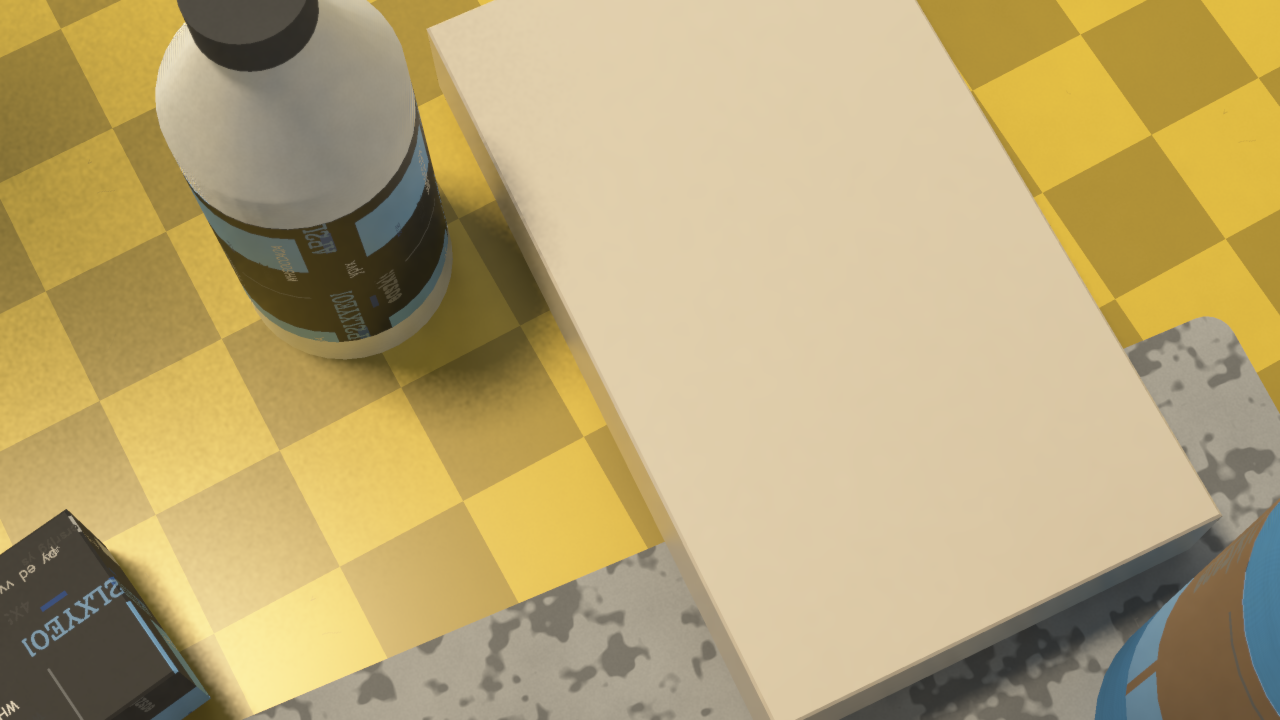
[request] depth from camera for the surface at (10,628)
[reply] about 524 millimetres
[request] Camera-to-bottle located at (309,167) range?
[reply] about 482 millimetres
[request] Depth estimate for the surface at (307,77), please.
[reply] about 468 millimetres
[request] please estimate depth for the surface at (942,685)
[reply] about 559 millimetres
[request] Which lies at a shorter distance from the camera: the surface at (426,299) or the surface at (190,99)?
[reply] the surface at (190,99)
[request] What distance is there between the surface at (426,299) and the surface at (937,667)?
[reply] about 179 millimetres
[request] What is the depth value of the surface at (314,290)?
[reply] about 542 millimetres
